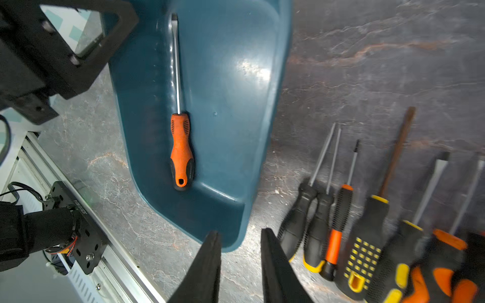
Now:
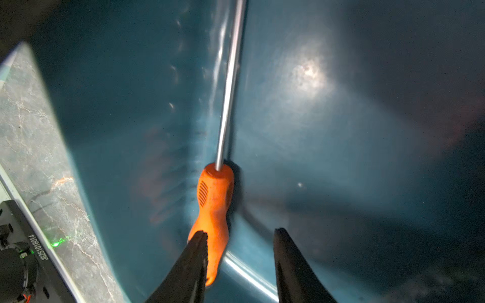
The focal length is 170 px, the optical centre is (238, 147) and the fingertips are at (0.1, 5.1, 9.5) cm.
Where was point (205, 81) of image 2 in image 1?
[168, 72]
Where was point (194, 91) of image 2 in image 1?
[162, 78]
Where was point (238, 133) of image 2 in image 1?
[186, 95]
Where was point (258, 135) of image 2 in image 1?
[195, 93]
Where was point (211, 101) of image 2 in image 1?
[172, 81]
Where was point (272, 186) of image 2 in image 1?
[203, 119]
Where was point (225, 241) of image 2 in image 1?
[189, 156]
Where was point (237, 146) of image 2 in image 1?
[187, 102]
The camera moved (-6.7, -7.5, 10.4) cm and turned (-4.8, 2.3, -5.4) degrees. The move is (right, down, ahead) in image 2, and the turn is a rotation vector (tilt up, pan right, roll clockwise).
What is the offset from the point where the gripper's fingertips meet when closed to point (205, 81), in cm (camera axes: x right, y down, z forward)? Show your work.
In image 1: (168, 72)
Lens distortion: small
Without the rotation = (168, 72) rotated by (4.8, -2.3, 5.4) degrees = (165, 46)
Parallax in x = 165 − 205 = -40 px
Pixels from centre = 165 − 238 = -73 px
Depth = (focal length × move right − pixels from centre × move ahead) / parallax = (170 × (-6.7) − (-73) × 10.4) / (-40) = (-1139 − (-759.2)) / (-40) = -379.8 / (-40) = 9.5 cm
Right of the camera ≈ -1.8 cm
Down from the camera ≈ -3.4 cm
Offset = (right, down, depth) − fingertips = (-1.8, -3.4, 9.5) − (0.1, 5.1, 9.5) = (-1.9, -8.5, 0.0) cm
Would closing now pinch that exact spot? no
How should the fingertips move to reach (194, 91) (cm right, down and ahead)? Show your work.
In image 1: (162, 78)
Lens distortion: small, but non-square pixels can throw off triangulation
Estimated depth ≈ 8.9 cm
Right of the camera ≈ -2.3 cm
Down from the camera ≈ -2.7 cm
Offset = (right, down, depth) − fingertips = (-2.3, -2.7, 8.9) − (0.1, 5.1, 9.5) = (-2.4, -7.8, -0.6) cm
Would closing now pinch that exact spot? no
